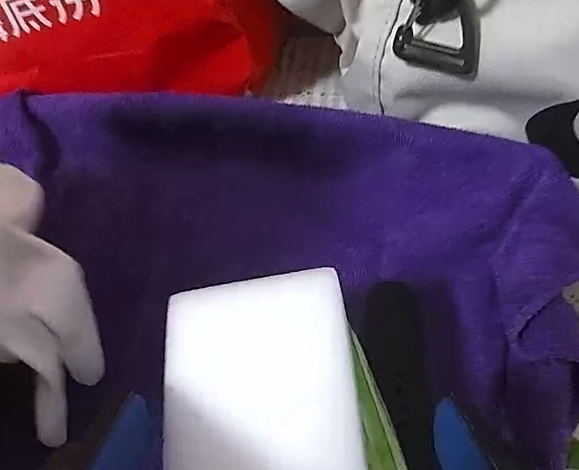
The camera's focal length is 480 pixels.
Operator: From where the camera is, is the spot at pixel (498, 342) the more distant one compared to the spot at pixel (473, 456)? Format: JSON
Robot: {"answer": true}
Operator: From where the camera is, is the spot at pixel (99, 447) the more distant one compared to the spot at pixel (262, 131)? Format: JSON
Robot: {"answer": false}
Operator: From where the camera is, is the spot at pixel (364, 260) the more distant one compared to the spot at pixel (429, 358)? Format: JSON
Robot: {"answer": true}
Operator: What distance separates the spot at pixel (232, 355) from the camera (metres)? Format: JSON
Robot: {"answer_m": 0.121}
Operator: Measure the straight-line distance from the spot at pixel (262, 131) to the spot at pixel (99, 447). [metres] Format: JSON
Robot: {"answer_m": 0.160}
